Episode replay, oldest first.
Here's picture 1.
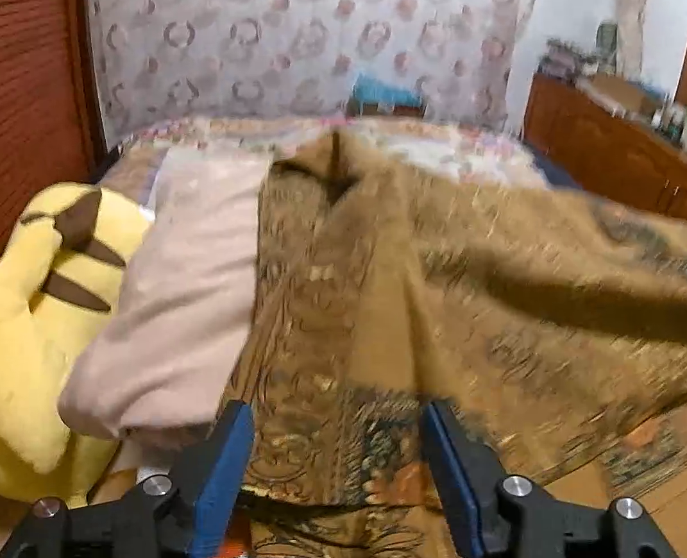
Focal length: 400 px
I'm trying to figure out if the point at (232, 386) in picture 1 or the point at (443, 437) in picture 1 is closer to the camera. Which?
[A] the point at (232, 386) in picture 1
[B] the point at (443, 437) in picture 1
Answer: [B]
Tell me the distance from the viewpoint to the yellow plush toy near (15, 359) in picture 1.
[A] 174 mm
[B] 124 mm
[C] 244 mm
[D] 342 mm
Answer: [C]
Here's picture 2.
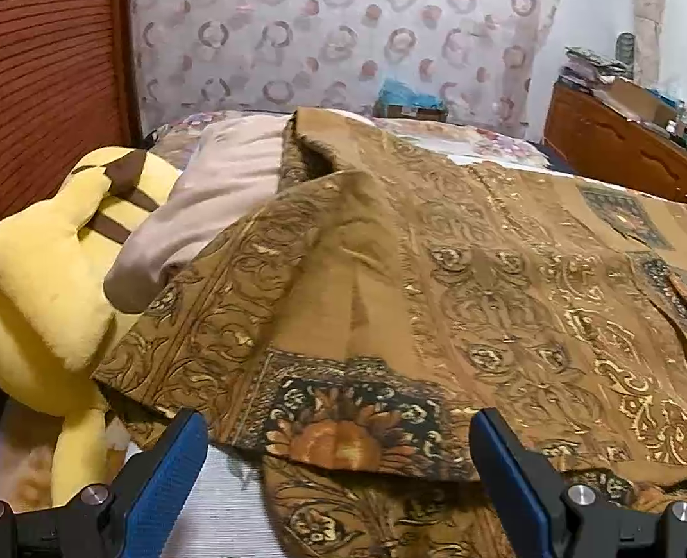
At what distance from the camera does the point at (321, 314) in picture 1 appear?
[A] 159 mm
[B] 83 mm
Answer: [A]
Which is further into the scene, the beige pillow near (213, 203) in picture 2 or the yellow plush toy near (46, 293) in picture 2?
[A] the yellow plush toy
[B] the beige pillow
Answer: [A]
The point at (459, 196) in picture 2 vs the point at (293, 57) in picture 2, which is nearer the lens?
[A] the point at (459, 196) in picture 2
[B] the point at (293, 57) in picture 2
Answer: [A]
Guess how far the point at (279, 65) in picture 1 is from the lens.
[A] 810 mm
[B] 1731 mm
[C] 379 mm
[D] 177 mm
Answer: [B]
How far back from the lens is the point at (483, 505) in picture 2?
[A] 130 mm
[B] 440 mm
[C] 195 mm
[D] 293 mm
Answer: [A]
